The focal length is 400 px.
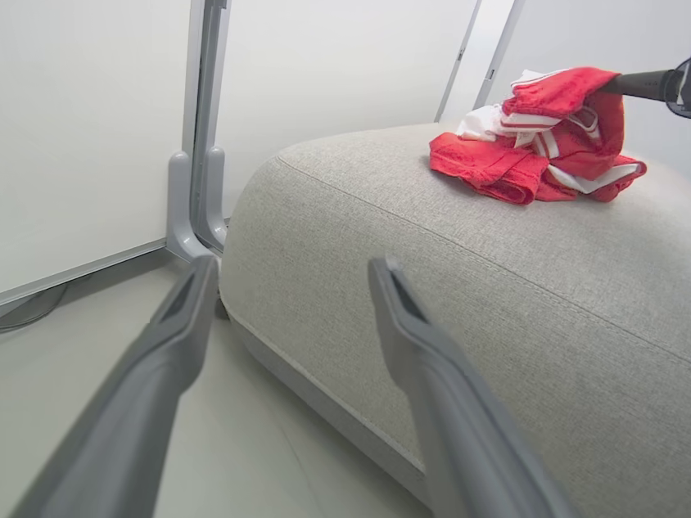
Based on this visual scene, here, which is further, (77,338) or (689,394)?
(77,338)

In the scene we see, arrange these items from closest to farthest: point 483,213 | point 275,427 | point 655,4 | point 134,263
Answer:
point 483,213, point 275,427, point 134,263, point 655,4

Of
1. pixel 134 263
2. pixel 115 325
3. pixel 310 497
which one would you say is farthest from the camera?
pixel 134 263

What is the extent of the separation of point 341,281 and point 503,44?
3.999 feet

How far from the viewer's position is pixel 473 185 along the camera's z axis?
1.282 feet

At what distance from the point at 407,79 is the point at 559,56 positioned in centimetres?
45.9

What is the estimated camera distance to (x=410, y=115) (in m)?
1.300

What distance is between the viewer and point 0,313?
1.788ft

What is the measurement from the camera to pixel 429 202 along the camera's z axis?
1.267 ft

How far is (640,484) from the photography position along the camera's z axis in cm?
29.3

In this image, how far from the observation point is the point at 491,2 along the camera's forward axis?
1.234m

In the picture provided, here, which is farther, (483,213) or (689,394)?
(483,213)

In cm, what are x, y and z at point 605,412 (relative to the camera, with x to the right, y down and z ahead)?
(18.1, 10.8, 29.7)

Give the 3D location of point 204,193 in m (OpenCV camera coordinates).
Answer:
(-0.264, -0.123, 0.723)

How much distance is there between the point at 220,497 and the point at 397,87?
1065 mm

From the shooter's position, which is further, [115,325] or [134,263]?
[134,263]

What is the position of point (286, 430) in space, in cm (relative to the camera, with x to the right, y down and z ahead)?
(-7.8, 22.7, 53.5)

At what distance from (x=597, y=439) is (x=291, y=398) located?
38.4cm

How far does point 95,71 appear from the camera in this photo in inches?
18.34

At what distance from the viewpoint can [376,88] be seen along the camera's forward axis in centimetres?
105.0

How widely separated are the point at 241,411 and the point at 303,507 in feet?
0.473

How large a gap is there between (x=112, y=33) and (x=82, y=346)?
17.17 inches

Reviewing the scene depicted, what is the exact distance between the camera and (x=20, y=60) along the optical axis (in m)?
0.392
